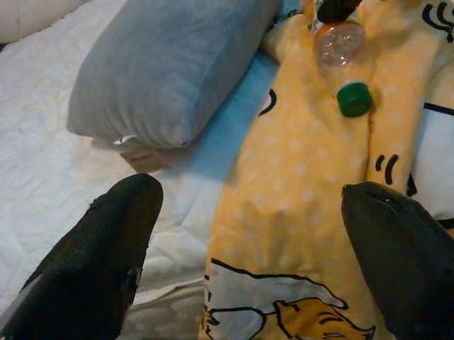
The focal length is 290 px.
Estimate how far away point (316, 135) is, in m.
0.28
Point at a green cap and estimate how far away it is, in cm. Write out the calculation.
Position in the image: (353, 95)
Endpoints: (349, 83), (360, 115)
Size in pixels = √((360 − 349)² + (115 − 83)²) = 34 px
True size ≈ 3.2 cm
Depth = focal length × true size ÷ size in pixels = 290 × 3.2 ÷ 34 = 27.3 cm
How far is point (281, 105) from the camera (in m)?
0.32
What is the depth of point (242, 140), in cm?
33.9
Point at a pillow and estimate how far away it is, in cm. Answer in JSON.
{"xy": [167, 60], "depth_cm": 28.8}
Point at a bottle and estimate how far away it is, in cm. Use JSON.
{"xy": [344, 60], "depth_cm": 28.9}
